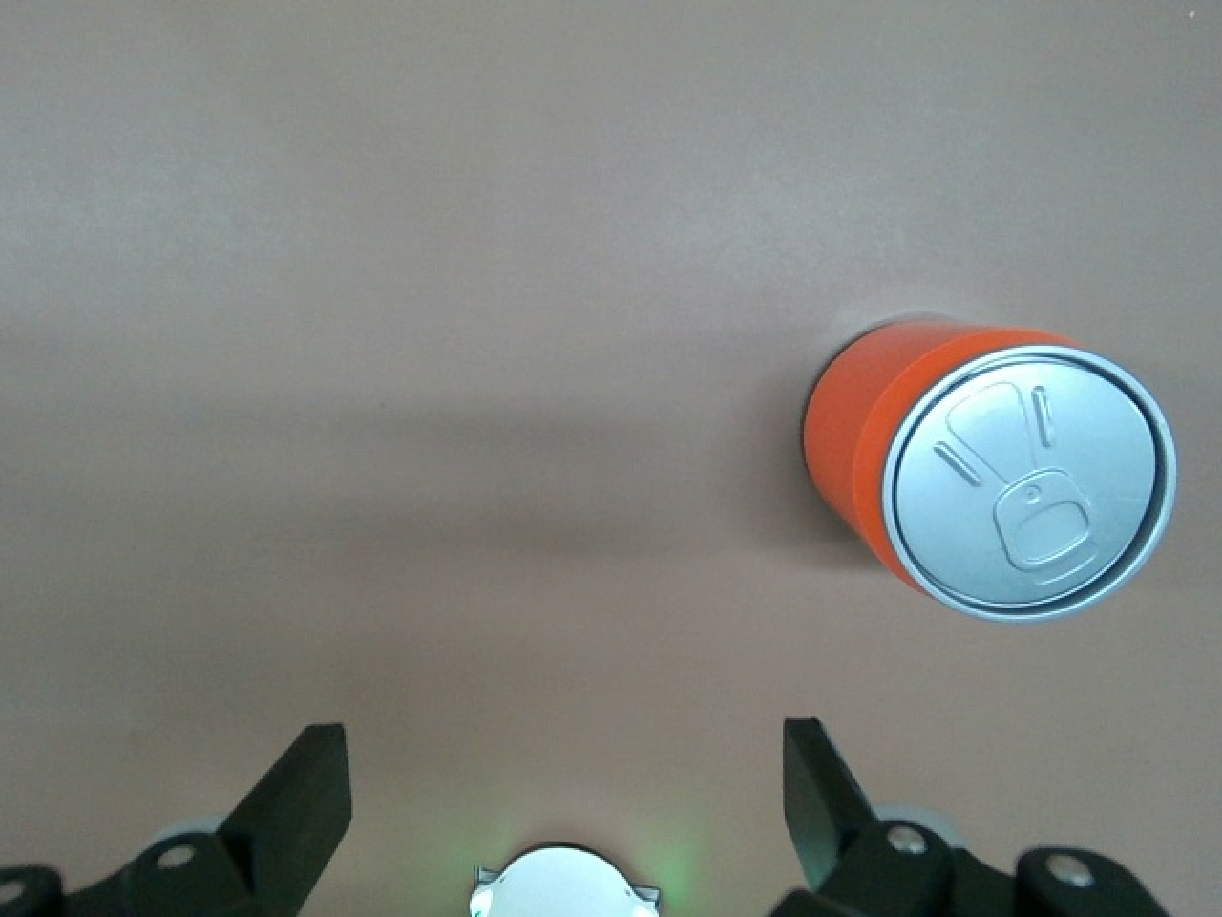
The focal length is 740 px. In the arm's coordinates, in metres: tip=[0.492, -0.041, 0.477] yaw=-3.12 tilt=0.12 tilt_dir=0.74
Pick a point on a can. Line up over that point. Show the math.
Can: at (995, 459)
Spot straight below the gripper: (649, 421)
Offset right in the image ≈ 0.205 m
Offset up in the image ≈ 0.009 m (measured in the arm's xy plane; from this camera angle, the point appears below the landing spot)
Image right, in the arm's axes = (cos(yaw), sin(yaw)) = (cos(-3.12), sin(-3.12)) = (-1.000, -0.022)
Image up, in the arm's axes = (-sin(yaw), cos(yaw)) = (0.022, -1.000)
Move = offset right × image right + offset up × image up = 0.205 × (-1.000, -0.022) + 0.009 × (0.022, -1.000) = (-0.205, -0.014) m
Target = tip + move = (0.492, -0.041) + (-0.205, -0.014) = (0.287, -0.055) m
Distance to move = √((-0.205)² + (-0.014)²) = 0.205 m
Lined up already (within 0.02 m)? 0.205 ≥ 0.02, so no
